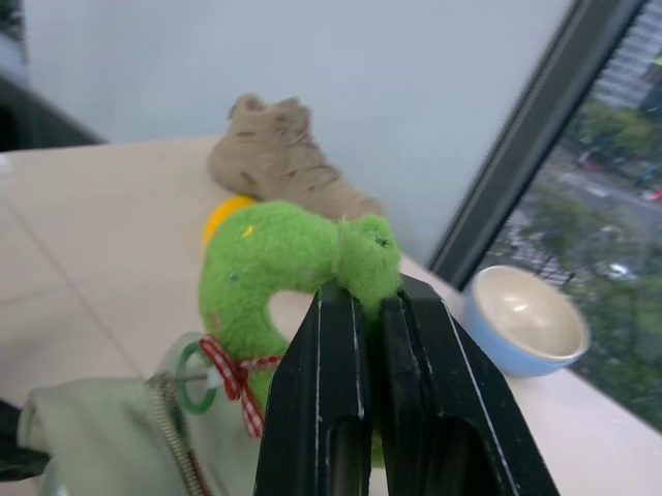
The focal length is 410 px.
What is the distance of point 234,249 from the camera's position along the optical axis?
11.0 centimetres

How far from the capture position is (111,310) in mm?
352

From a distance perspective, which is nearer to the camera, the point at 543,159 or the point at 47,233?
the point at 47,233

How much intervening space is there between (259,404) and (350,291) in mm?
58

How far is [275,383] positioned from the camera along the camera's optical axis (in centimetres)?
6.4

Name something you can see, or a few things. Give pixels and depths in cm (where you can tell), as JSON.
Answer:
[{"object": "green ring", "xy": [198, 368]}, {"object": "blue-and-white bowl", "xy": [523, 321], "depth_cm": 46.3}]

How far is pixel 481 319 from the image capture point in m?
0.428

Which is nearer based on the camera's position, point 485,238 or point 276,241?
point 276,241

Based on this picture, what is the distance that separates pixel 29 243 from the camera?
0.387 meters

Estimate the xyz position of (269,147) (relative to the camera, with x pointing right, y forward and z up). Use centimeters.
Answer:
(-6.7, 48.4, 11.9)

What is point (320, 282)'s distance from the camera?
0.102 meters

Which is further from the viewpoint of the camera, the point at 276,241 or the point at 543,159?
the point at 543,159

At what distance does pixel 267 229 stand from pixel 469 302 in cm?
38.8

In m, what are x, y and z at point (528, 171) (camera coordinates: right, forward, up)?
(0.299, 0.600, 0.113)

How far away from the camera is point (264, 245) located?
0.350 feet

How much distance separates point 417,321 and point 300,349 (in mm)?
21

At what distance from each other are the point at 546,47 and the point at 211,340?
1.969 feet

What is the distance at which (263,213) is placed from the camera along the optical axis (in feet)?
0.370
